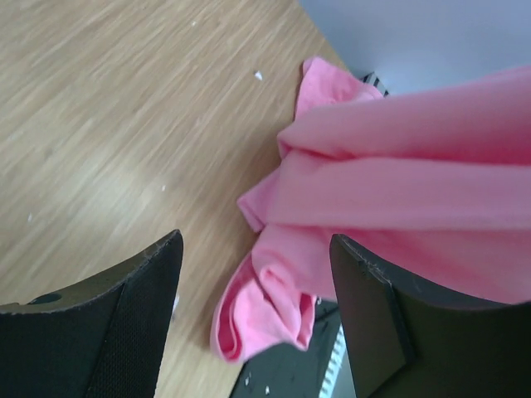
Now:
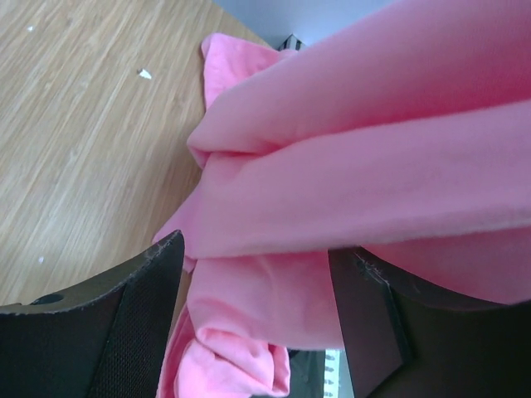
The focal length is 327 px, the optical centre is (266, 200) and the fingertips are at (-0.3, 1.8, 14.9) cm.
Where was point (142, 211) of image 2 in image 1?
[234, 175]
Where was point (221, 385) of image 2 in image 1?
[260, 323]
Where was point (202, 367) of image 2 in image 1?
[252, 303]
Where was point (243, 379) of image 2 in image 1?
[278, 323]
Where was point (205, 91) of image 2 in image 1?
[298, 100]
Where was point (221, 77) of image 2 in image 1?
[313, 92]
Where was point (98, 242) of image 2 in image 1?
[201, 187]
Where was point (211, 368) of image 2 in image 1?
[258, 306]
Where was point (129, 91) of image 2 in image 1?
[245, 85]
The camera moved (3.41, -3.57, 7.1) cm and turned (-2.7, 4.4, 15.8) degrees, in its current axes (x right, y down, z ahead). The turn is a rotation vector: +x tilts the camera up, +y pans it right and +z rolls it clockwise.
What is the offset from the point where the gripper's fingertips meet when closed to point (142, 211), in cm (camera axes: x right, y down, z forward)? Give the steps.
Match in image 1: (234, 175)
Lens distortion: small
Without the rotation = (234, 175) rotated by (2.7, -4.4, -15.8) degrees = (201, 173)
Shift in x = 201 - 142 = 59 px
Pixels from centre = 201 - 266 = -65 px
Depth = (focal length * move right - pixels from centre * move ahead) / shift = (327 * 3.41 - (-65) * 7.1) / 59 = (1115.07 - (-461.5)) / 59 = 1576.57 / 59 = 26.7 cm
Right of the camera = (x - centre x) * depth / focal length = (142 - 266) * 26.7 / 327 = -10.1 cm
Down from the camera = (y - centre y) * depth / focal length = (211 - 200) * 26.7 / 327 = 0.9 cm
Offset = (right, down, depth) - fingertips = (-10.1, 0.9, 26.7) - (-0.3, 1.8, 14.9) = (-9.8, -0.9, 11.8) cm
If I closed now, would that point be between the fingertips? no
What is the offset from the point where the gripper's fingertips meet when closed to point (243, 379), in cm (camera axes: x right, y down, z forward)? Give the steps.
Match in image 1: (278, 323)
Lens distortion: small
Without the rotation = (278, 323) rotated by (2.7, -4.4, -15.8) degrees = (284, 301)
Shift in y = 301 - 379 = -78 px
Pixels from centre = 301 - 200 = 101 px
Depth = (focal length * move down - pixels from centre * move ahead) / shift = (327 * (-3.57) - 101 * 7.1) / (-78) = (-1167.39 - 717.1) / (-78) = -1884.49 / (-78) = 24.2 cm
Right of the camera ~ -1.7 cm
Down from the camera ~ 13.4 cm
Offset = (right, down, depth) - fingertips = (-1.7, 13.4, 24.2) - (-0.3, 1.8, 14.9) = (-1.4, 11.6, 9.3) cm
If I closed now, would that point be between the fingertips? no
